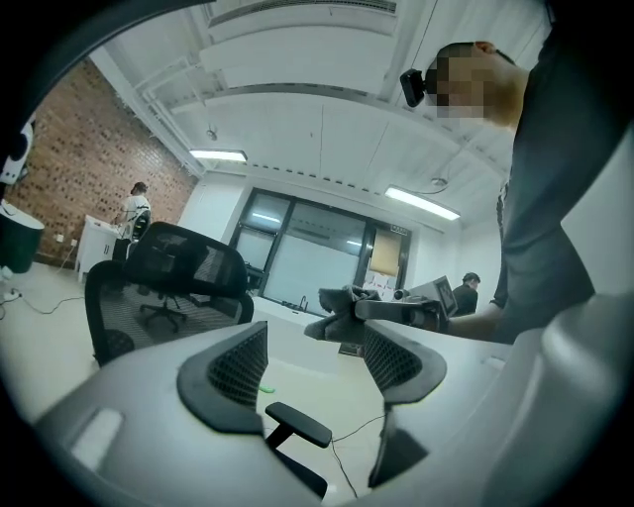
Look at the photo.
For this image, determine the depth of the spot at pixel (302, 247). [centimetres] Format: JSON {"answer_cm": 298.2}
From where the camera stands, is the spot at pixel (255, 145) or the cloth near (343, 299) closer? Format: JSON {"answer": "cloth near (343, 299)"}
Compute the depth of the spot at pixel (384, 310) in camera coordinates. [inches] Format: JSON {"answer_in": 6.5}
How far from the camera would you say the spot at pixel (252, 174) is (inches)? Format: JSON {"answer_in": 110.4}
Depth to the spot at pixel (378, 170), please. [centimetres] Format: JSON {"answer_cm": 212.8}
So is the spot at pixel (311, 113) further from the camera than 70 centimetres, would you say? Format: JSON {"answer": true}
